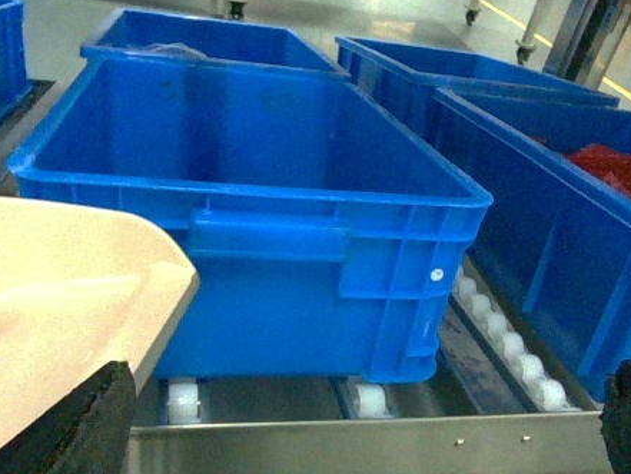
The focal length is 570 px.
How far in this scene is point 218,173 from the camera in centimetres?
78.9

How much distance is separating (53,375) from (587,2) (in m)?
1.151

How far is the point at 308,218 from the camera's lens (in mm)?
371

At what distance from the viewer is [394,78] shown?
915 mm

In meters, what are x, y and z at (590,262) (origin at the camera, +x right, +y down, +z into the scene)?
(0.244, 0.023, 0.509)

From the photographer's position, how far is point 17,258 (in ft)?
0.902

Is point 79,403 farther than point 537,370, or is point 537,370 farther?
point 537,370

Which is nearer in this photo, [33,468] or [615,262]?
[33,468]

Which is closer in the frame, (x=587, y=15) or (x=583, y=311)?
(x=583, y=311)

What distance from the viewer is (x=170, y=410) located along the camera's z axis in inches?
15.83

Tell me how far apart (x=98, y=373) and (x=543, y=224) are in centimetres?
55.8

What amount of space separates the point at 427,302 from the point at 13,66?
901 mm

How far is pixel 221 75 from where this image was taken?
0.736 m

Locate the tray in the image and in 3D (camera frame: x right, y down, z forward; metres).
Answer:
(7, 300), at (-0.149, 0.031, 0.270)

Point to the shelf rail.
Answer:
(408, 464)

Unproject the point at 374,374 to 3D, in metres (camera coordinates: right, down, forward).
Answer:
(0.047, 0.111, 0.453)

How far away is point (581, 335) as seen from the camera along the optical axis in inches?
20.43

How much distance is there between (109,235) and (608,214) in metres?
0.404

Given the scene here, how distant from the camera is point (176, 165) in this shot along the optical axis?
77.0cm
